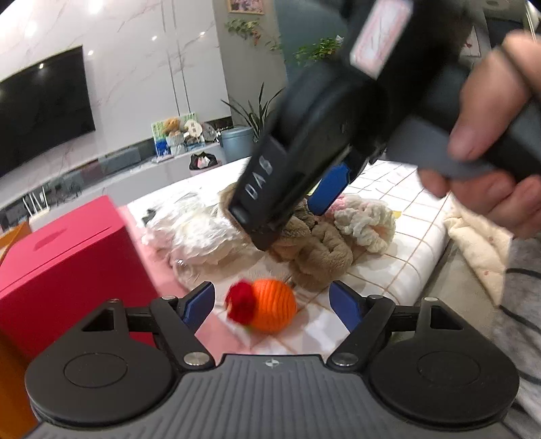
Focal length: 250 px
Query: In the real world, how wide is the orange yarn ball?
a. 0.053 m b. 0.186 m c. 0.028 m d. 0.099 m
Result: a
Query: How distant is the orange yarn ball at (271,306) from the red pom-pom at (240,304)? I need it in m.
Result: 0.021 m
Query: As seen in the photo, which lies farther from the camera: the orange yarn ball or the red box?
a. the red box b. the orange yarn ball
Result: b
